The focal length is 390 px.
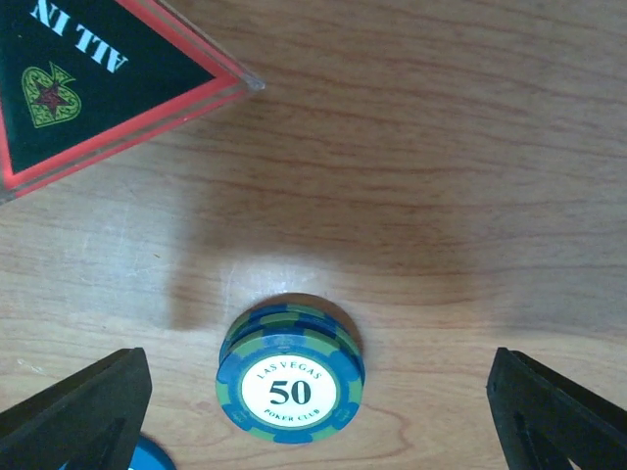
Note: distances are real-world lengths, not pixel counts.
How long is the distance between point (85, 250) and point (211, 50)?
0.061 m

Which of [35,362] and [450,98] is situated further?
[35,362]

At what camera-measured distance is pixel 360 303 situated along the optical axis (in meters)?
0.104

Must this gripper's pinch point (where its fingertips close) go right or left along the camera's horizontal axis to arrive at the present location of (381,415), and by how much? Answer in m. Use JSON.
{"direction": "right", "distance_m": 0.020}

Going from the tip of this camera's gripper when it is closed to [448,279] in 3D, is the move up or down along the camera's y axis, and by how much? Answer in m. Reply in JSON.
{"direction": "up", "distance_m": 0.022}

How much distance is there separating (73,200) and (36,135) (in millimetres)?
17

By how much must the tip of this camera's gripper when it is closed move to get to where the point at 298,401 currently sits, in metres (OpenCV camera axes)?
(-0.005, 0.012, 0.009)

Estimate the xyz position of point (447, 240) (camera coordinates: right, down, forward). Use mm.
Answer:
(33, 1, 96)

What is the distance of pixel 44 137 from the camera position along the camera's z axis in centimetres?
8.4

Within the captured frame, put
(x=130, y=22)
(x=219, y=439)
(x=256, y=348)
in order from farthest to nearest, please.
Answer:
(x=219, y=439) → (x=256, y=348) → (x=130, y=22)

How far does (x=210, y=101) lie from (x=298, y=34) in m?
0.023

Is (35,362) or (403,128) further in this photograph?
(35,362)

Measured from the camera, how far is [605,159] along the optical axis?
0.286ft

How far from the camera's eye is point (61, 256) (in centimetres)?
10.1

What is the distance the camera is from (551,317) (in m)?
0.104

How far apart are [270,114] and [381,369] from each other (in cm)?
7.8

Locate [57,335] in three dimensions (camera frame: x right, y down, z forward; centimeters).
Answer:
(-7.5, 2.9, 11.1)

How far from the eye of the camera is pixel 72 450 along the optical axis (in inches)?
2.66

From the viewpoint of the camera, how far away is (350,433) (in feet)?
0.403

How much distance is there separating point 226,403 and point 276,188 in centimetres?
6.2

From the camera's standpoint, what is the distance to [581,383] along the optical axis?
0.370ft

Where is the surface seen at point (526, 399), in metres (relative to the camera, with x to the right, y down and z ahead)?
(0.043, 0.034, 0.078)

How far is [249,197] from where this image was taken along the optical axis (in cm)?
9.3

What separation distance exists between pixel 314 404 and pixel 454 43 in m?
0.095

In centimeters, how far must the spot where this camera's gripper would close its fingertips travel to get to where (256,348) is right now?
1.7

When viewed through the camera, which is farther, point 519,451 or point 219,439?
point 219,439

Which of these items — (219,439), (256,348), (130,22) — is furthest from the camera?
(219,439)
